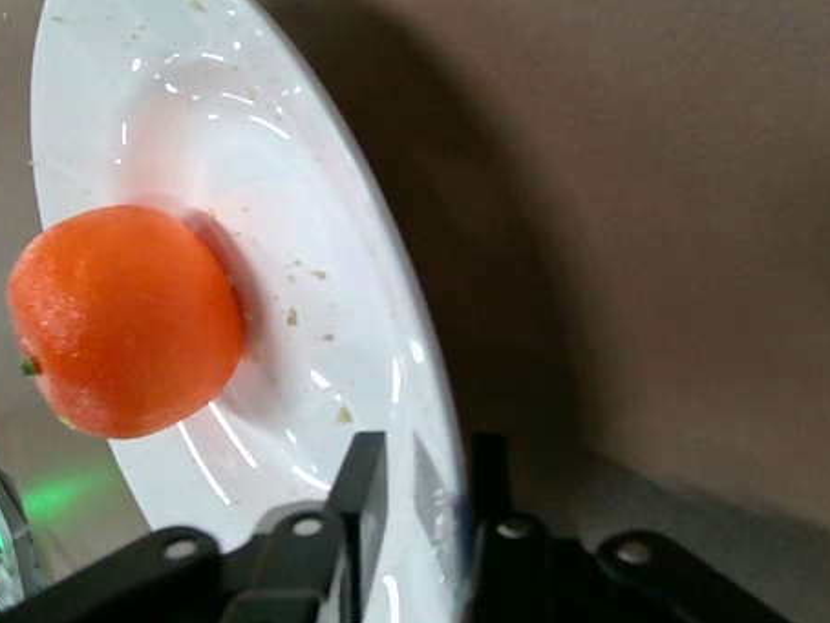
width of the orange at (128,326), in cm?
6.1cm.
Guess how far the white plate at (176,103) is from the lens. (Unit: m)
0.206m.
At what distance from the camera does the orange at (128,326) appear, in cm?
19.6cm.
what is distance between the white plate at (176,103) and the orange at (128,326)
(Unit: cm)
6.5cm.
